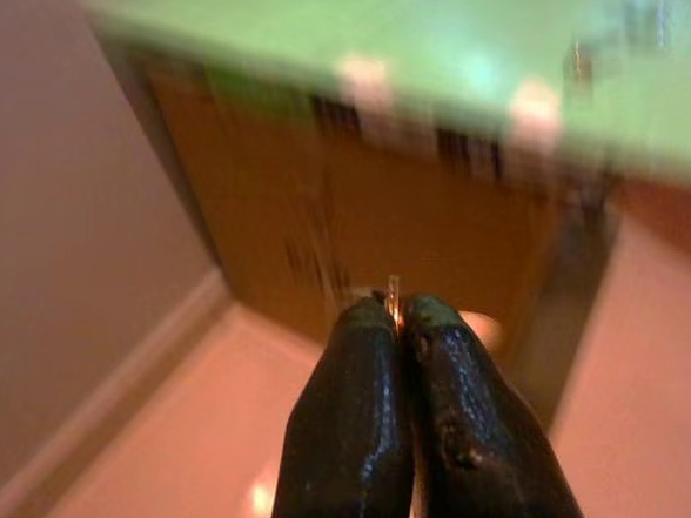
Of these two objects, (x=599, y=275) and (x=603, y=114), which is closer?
(x=603, y=114)

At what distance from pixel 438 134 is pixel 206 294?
2.200 ft

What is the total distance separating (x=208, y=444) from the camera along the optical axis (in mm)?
787

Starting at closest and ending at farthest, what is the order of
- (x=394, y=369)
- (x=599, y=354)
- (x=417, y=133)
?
(x=394, y=369), (x=417, y=133), (x=599, y=354)

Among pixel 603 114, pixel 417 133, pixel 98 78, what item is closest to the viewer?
pixel 603 114

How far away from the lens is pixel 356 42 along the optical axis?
0.38 metres

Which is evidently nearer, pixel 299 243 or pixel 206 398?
pixel 299 243

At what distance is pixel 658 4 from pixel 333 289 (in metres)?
0.49

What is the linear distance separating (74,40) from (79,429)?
1.996 feet

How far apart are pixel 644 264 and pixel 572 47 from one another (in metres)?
0.68

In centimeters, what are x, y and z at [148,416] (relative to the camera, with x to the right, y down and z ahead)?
(-34.1, 27.3, 81.8)

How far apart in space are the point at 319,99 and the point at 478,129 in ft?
0.48

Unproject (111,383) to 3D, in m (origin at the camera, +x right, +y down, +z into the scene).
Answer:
(-0.403, 0.215, 0.814)

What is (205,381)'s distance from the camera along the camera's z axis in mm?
838

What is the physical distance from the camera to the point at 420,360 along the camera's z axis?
0.229 ft

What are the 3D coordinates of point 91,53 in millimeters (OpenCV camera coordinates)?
(-305, -247, 570)

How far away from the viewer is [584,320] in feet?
2.72

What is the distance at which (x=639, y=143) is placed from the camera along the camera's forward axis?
10.94 inches

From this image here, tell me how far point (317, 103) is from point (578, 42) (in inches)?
8.31

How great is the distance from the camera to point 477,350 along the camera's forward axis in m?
0.07

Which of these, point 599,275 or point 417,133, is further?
point 599,275

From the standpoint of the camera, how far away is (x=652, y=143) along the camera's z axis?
0.27 meters

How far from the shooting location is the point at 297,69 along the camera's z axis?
1.308 ft
